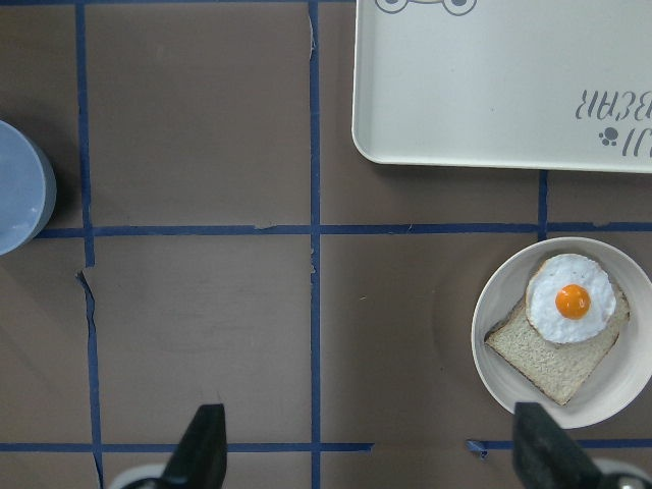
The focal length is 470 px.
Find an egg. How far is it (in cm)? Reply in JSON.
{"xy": [568, 294], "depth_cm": 47.5}
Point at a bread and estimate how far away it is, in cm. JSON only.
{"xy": [555, 367], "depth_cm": 49.2}
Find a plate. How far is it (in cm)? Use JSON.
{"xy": [623, 372], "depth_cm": 49.9}
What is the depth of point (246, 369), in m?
0.513
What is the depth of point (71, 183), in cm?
49.9
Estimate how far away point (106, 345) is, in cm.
51.1
